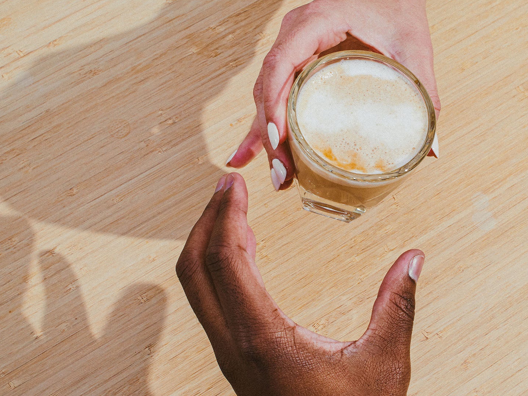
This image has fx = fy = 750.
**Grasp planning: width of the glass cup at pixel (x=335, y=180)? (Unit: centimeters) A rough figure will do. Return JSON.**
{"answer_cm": 7}

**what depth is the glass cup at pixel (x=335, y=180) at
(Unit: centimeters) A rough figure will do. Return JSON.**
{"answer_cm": 40}

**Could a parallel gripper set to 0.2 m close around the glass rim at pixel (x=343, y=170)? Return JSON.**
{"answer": true}

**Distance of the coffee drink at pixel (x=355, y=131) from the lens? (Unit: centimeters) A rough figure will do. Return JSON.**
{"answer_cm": 41}

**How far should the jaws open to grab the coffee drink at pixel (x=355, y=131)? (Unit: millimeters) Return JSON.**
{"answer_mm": 79}

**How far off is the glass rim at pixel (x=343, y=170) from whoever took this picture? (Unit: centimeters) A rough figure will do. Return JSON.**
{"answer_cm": 39}

